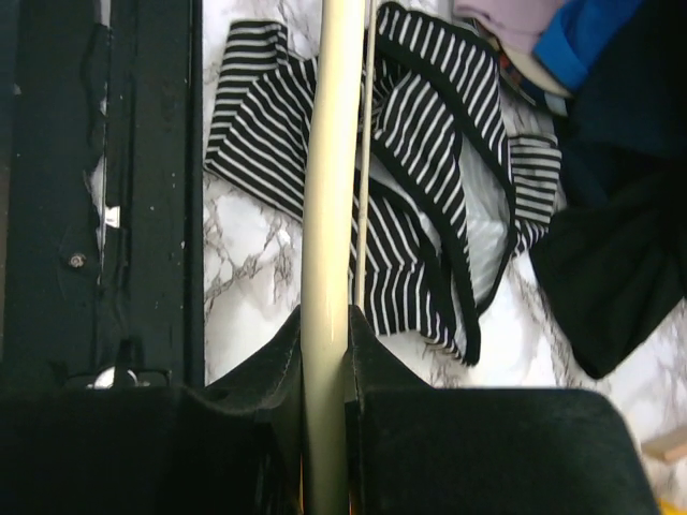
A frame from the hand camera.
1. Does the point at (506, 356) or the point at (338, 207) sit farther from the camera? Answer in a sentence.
From the camera's viewpoint, the farther of the point at (506, 356) and the point at (338, 207) is the point at (506, 356).
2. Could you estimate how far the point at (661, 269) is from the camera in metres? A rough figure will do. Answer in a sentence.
From the lens, the point at (661, 269) is about 0.38m away.
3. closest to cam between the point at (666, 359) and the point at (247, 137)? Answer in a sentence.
Of the point at (666, 359) and the point at (247, 137), nearest the camera position is the point at (247, 137).
